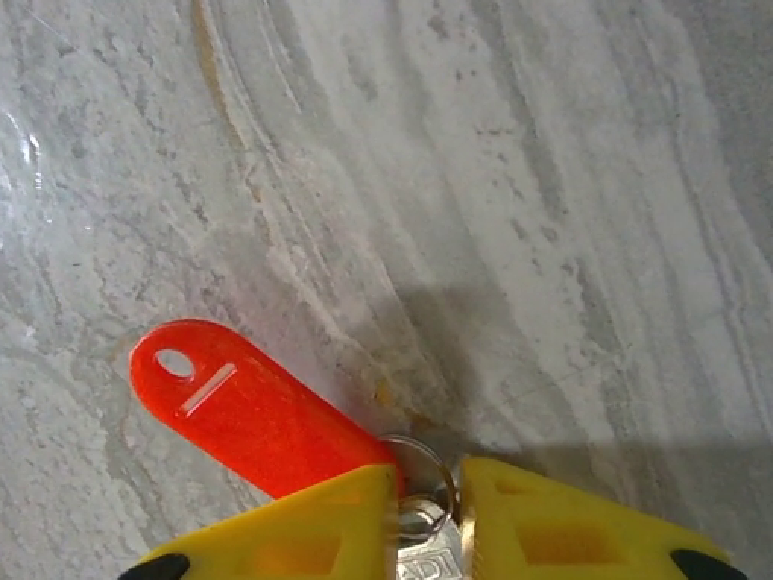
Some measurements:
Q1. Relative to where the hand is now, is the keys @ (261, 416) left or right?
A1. left

